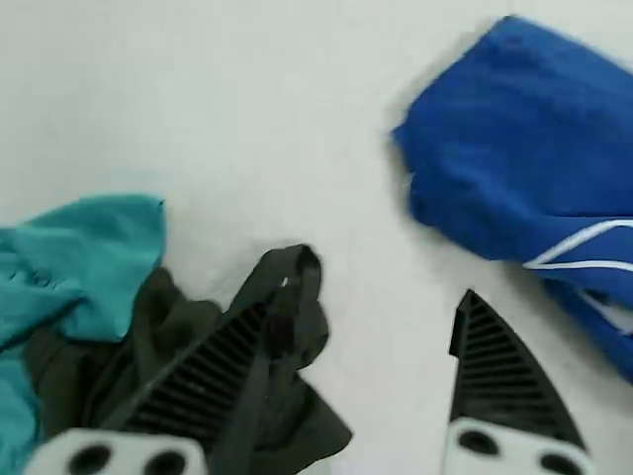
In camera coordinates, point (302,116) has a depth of 0.279 metres.
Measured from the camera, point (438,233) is 0.262 metres away.
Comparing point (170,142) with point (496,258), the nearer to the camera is point (496,258).
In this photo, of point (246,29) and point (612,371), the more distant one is point (246,29).
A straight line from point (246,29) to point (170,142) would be 0.088 metres long.
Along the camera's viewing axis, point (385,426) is 0.268 metres out.
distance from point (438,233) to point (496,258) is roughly 0.035 metres
